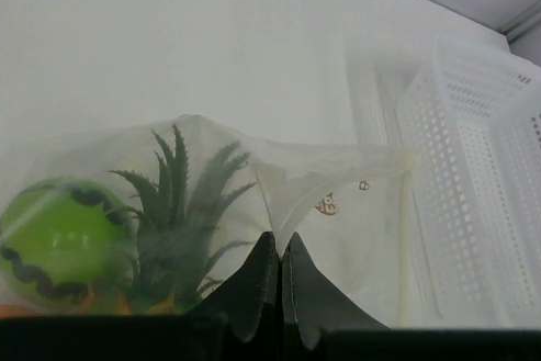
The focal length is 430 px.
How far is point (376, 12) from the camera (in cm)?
62.3
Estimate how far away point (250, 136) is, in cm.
43.3
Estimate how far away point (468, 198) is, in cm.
40.1
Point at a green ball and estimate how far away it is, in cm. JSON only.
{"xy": [64, 232], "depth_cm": 30.2}
